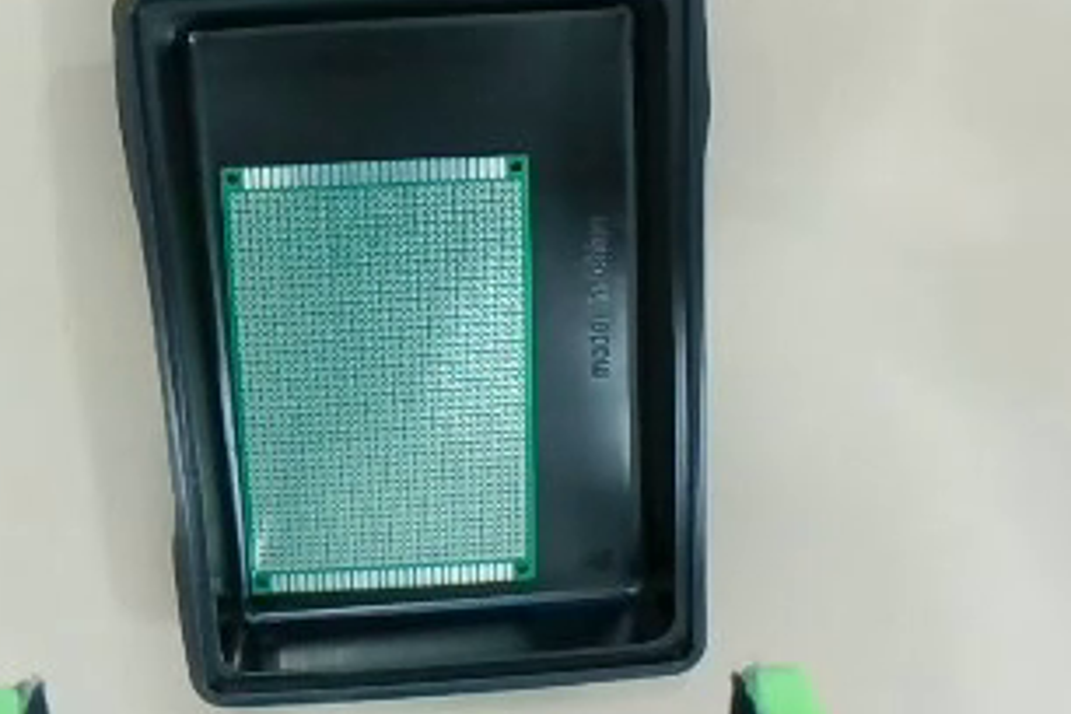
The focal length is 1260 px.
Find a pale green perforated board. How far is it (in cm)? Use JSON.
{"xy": [379, 278], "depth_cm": 32.6}
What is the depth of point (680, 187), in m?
0.295
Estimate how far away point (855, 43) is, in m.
0.320
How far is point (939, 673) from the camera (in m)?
0.365
